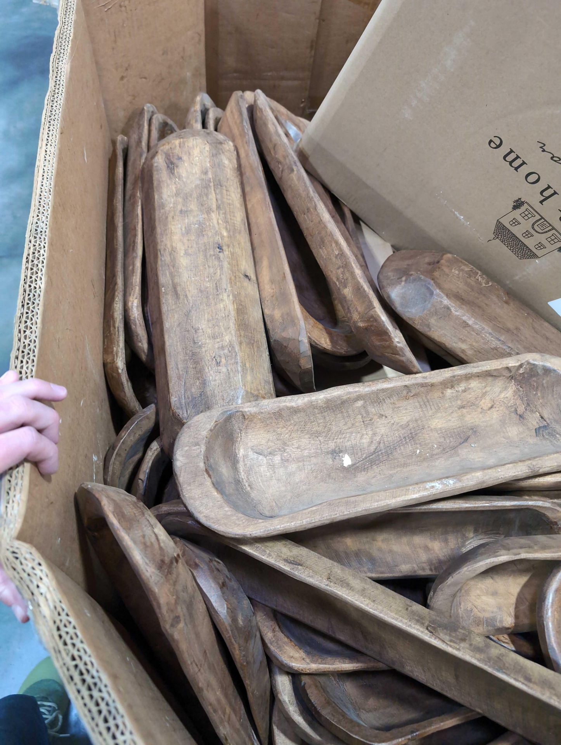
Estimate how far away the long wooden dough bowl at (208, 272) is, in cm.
60.2
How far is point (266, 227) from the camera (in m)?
0.642
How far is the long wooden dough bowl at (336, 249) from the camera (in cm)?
62.2
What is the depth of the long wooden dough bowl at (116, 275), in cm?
63.8
